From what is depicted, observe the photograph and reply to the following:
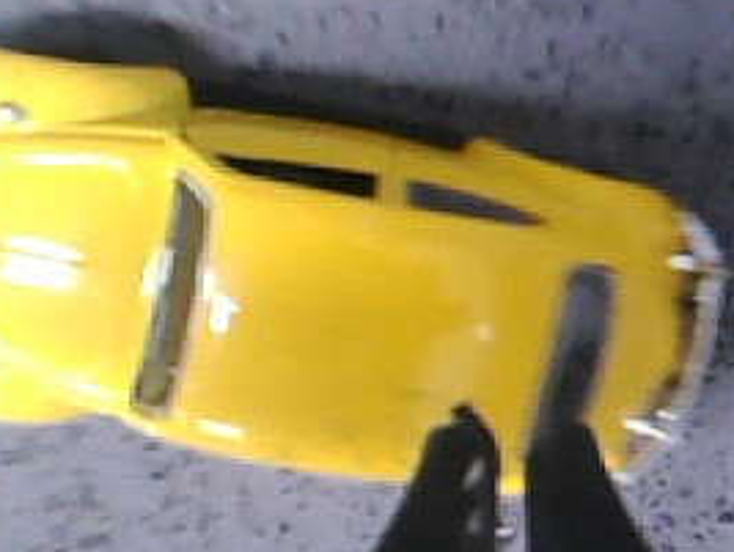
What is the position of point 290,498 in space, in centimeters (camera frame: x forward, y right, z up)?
(20.4, -1.1, -3.2)

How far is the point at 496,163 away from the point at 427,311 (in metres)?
0.021

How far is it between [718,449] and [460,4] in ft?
0.259

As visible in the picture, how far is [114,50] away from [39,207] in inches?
1.44

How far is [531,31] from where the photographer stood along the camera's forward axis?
0.627 ft

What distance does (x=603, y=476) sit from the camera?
104mm

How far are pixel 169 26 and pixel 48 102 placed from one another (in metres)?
0.029

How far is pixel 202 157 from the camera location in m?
0.160

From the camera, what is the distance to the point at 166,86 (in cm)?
17.1

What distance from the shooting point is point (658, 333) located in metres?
0.169

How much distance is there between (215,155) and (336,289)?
2.1 centimetres

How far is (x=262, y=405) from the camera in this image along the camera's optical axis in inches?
6.40

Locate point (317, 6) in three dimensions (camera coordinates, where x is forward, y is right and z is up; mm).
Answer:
(189, -7, 38)

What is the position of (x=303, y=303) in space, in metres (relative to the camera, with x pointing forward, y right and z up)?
(0.160, -0.007, -0.003)

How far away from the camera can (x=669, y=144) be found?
0.641 ft

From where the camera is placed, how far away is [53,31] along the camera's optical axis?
188mm

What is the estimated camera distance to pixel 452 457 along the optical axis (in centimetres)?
10.8
